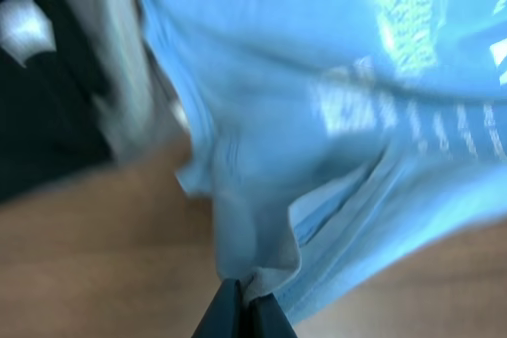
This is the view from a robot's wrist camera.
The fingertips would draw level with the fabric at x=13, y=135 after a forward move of 17.5 cm.
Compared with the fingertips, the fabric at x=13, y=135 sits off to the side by 18.6 cm to the left.
